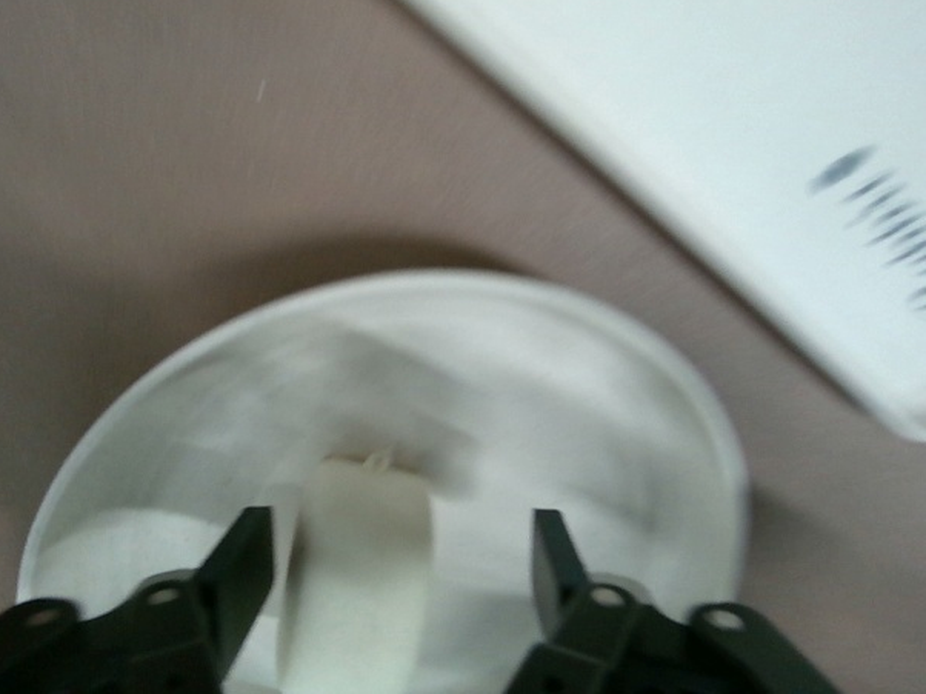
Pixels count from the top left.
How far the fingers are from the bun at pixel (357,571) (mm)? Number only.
29
